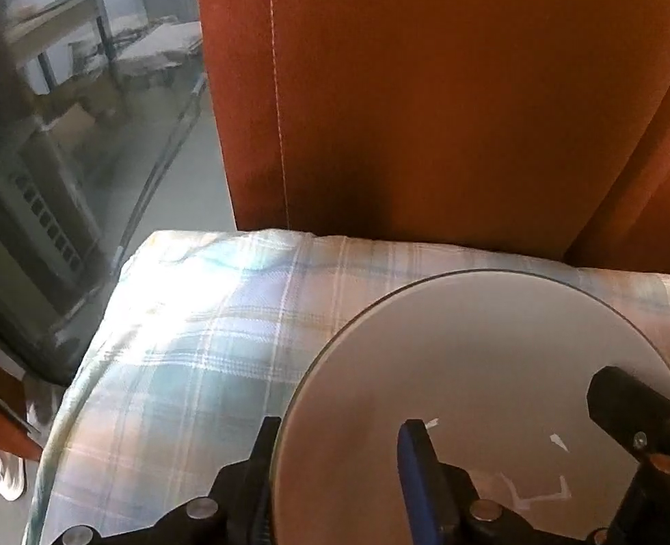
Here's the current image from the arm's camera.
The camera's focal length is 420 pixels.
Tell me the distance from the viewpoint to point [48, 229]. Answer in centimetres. Close to 99.1 centimetres.
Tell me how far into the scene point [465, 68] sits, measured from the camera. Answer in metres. The camera is 0.153 metres from point [465, 68].
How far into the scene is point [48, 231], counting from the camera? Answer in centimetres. It's 99.1 centimetres away.
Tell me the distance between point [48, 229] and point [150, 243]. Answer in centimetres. That's roughly 104.7 centimetres.
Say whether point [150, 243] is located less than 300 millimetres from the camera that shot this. Yes
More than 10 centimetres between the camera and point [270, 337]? Yes
